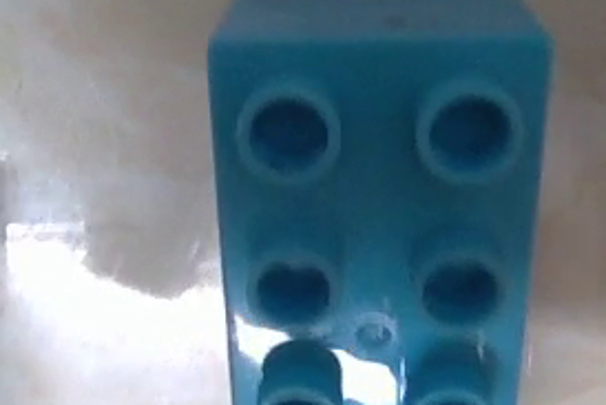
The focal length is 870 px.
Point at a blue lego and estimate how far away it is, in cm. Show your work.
Pixel: (379, 271)
Opposite edges: (222, 277), (529, 277)
Apparent size = 529 − 222 = 307 px
Real size ≈ 3.1 cm
Distance from the camera = focal length × real size / apparent size = 870 × 3.1 / 307 = 8.8 cm
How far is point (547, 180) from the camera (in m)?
0.103
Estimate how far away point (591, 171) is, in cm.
10.2
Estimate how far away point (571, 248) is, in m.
0.107
